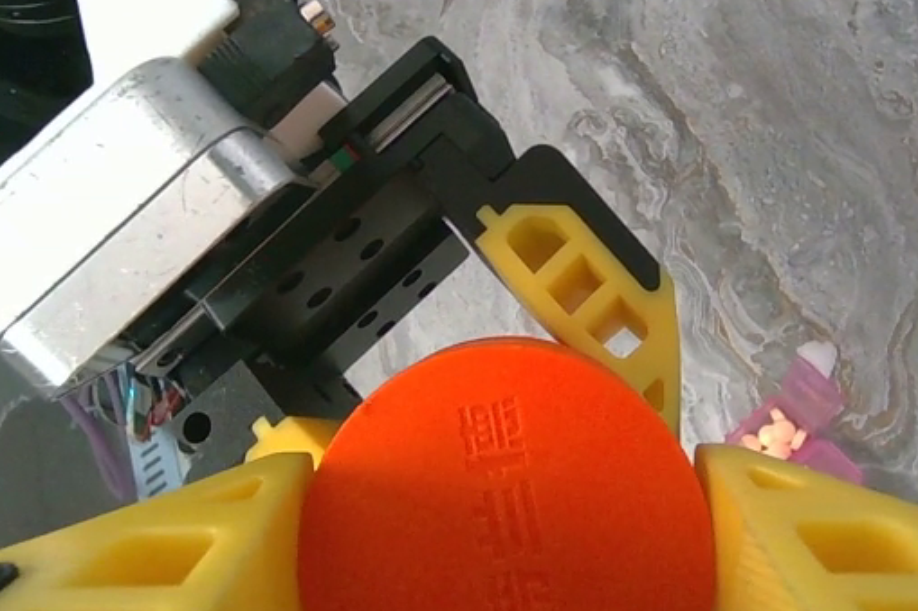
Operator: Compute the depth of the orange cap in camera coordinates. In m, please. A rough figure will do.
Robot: 0.08 m
